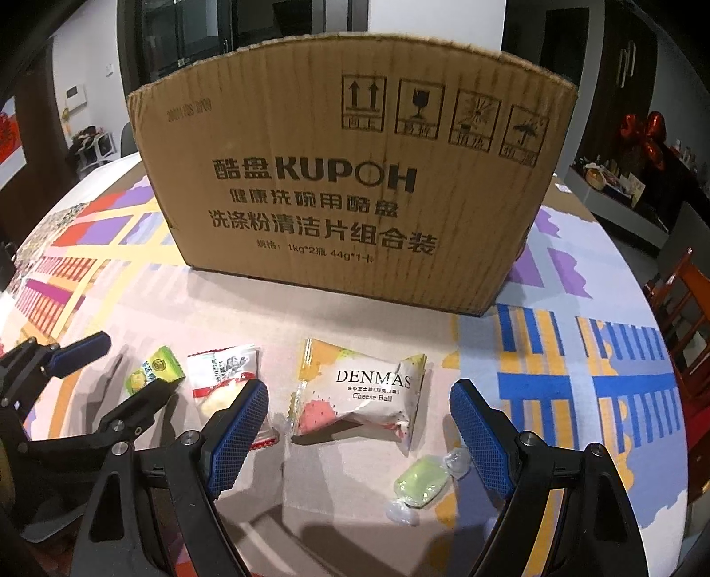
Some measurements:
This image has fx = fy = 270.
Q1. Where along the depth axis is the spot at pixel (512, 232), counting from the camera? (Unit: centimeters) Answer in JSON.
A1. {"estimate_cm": 11.4}

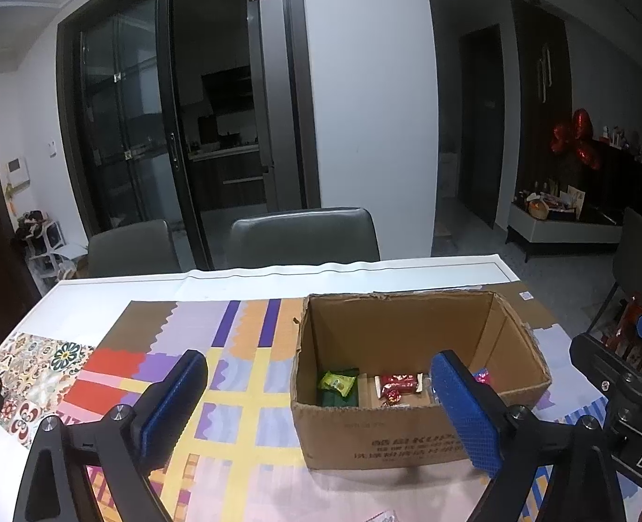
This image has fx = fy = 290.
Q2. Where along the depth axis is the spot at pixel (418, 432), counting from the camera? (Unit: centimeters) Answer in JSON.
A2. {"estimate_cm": 20.4}

